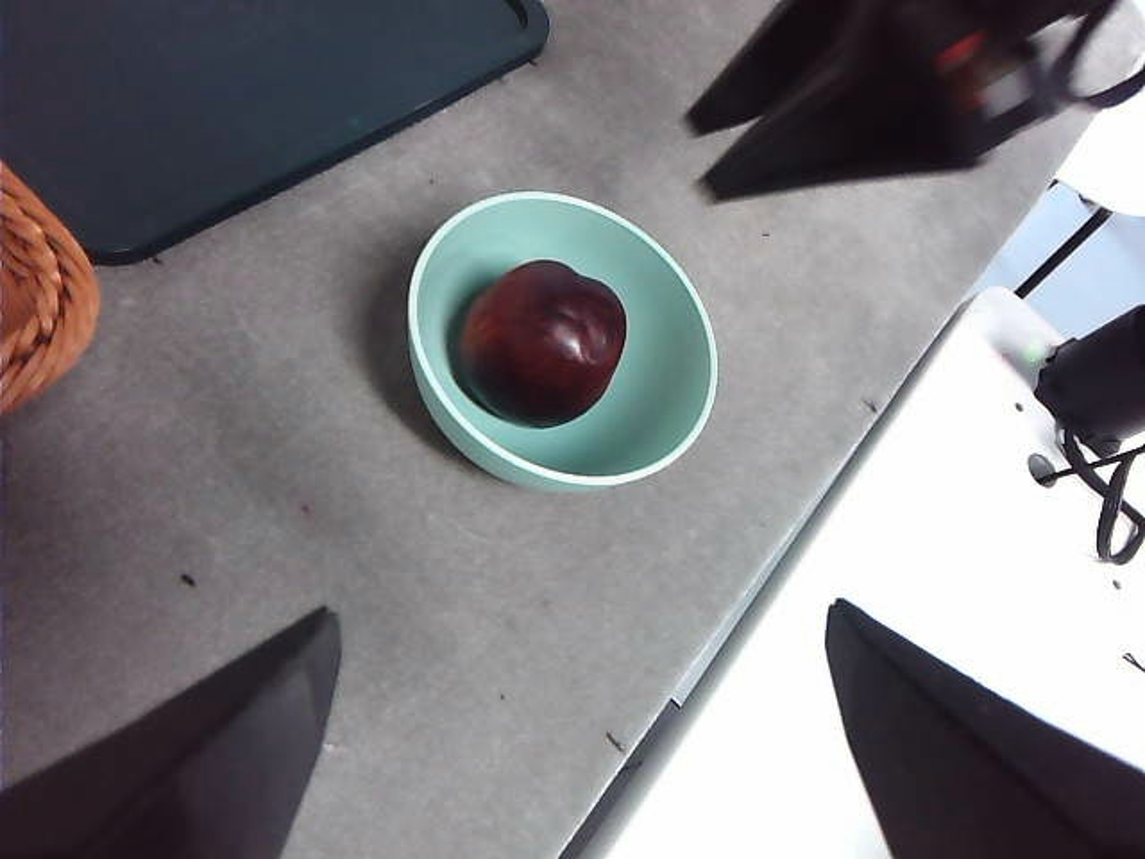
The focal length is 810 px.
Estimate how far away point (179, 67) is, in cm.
33.4
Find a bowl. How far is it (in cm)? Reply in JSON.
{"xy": [666, 367], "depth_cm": 33.5}
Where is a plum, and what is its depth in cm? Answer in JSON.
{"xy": [546, 340], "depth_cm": 28.8}
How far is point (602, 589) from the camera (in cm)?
32.3
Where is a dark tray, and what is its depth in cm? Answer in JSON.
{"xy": [233, 92], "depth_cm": 33.9}
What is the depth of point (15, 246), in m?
0.23
